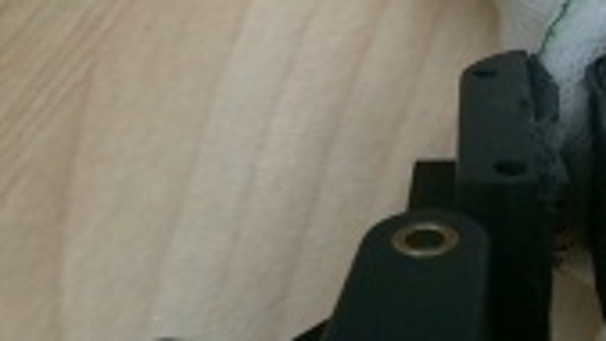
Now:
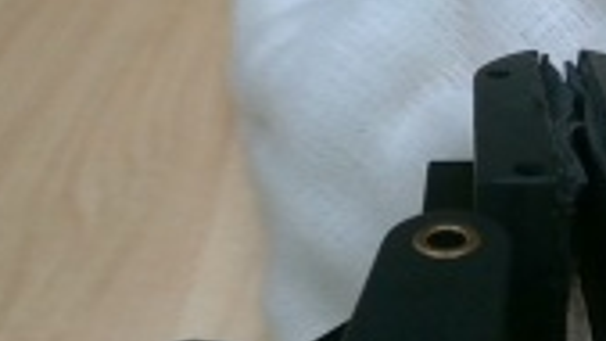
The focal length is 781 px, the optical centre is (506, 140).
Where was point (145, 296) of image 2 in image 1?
out of view
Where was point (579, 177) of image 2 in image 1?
on the gripper
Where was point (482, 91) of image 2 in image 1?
on the gripper
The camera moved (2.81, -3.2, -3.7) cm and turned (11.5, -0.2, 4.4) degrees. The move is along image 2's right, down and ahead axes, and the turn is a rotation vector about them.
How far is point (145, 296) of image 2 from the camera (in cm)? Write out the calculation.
In image 1: out of view, so can't triangulate
Depth ≈ 17.5 cm
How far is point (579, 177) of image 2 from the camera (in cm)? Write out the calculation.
In image 1: it moves with the camera, so can't triangulate
Depth ≈ 9.7 cm
